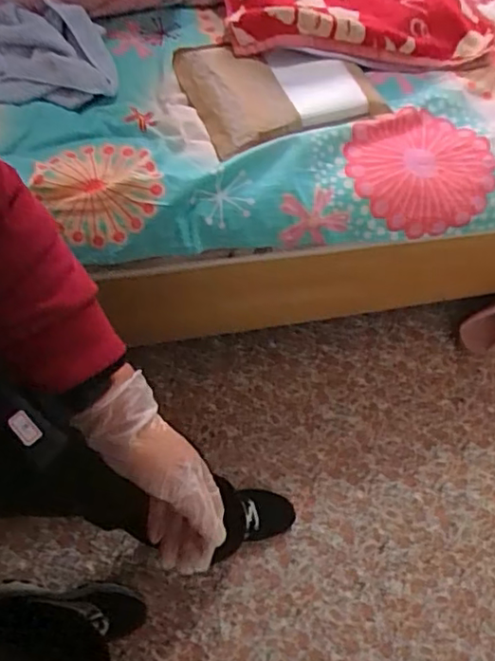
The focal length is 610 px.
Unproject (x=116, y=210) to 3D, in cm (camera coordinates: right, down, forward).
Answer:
(-15.4, -14.2, 72.1)

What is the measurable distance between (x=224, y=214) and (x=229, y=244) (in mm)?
37

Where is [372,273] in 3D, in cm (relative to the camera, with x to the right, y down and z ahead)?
(20.8, -9.5, 100.1)

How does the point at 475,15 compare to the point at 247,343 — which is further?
the point at 247,343

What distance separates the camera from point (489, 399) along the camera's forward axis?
118.9cm

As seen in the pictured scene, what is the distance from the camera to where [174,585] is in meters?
1.013

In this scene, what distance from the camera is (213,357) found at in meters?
1.189

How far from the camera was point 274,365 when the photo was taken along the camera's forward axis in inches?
47.06

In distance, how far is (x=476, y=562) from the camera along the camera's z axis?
3.452 ft

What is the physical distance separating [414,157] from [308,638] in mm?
770

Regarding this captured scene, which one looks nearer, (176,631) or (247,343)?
(176,631)

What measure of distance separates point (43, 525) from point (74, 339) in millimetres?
710

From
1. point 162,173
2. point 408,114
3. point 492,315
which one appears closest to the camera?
point 162,173

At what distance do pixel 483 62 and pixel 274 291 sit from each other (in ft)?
1.545

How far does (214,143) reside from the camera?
793 millimetres

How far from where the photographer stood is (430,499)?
1.100m

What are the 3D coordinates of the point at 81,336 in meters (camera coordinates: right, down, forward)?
(-0.117, 0.004, 0.434)

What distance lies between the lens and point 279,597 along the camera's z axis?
1.009 meters

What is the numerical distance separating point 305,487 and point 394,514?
16.8 centimetres

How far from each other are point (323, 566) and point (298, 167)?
67.4cm

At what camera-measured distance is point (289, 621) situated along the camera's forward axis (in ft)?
3.267

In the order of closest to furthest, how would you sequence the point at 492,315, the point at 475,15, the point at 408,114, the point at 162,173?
the point at 162,173, the point at 408,114, the point at 475,15, the point at 492,315

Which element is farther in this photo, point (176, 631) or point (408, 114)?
point (176, 631)
